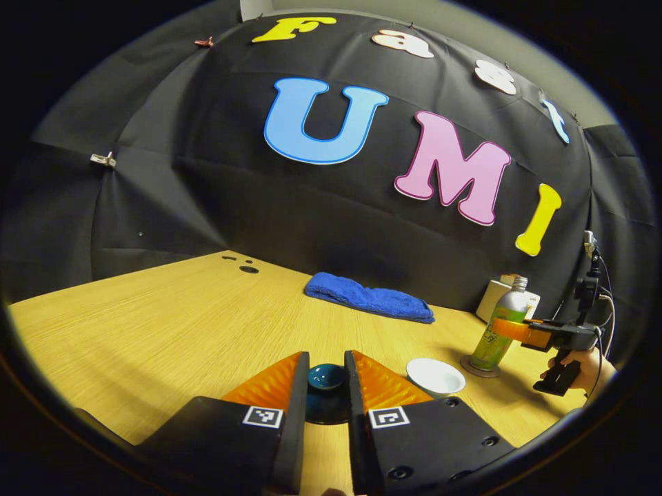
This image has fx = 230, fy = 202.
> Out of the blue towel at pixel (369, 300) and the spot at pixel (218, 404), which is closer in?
The spot at pixel (218, 404), I think.
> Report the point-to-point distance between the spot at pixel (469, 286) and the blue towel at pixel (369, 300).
I'd say 424 millimeters.
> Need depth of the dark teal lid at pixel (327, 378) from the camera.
The camera is 108 millimeters from the dark teal lid at pixel (327, 378).
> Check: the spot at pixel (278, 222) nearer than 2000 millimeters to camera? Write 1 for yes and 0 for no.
1
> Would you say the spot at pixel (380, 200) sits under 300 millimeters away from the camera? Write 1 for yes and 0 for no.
0
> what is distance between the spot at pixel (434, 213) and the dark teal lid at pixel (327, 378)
I'd say 648 millimeters.
